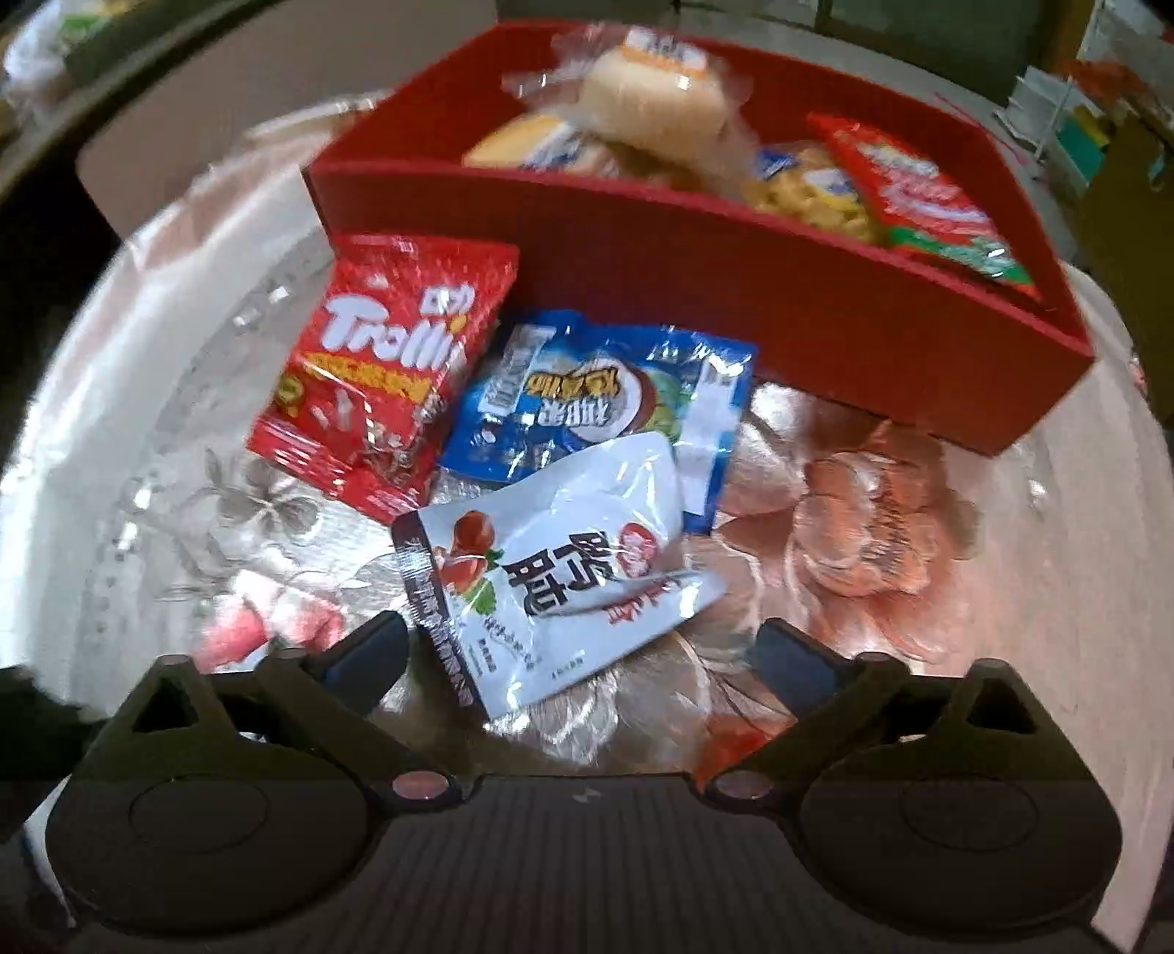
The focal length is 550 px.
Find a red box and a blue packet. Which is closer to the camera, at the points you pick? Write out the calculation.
Red box: at (943, 352), depth: about 14.4 cm
Blue packet: at (569, 385), depth: about 17.2 cm
Depths: 14.4 < 17.2
Closer to the camera: red box
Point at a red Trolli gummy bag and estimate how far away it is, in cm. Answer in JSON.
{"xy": [356, 422], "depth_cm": 16.4}
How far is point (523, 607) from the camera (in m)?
0.150
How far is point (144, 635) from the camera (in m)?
0.156
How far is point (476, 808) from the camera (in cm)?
5.0
